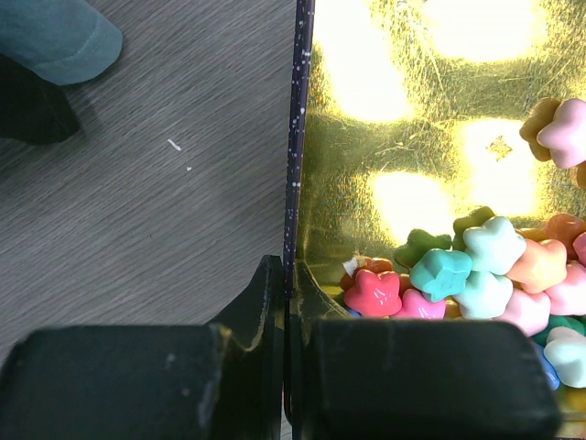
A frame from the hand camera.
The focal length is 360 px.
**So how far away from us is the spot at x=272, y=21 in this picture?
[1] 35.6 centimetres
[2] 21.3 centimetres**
2

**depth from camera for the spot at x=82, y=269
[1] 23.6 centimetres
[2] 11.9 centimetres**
1

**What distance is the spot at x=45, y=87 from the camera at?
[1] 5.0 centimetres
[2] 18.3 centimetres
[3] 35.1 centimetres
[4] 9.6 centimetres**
2

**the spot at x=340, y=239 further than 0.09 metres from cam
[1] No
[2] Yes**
2

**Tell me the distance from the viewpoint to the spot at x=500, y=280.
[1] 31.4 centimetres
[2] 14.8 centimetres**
2

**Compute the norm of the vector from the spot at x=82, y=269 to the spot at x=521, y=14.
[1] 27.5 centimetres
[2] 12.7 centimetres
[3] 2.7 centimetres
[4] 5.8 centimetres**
1

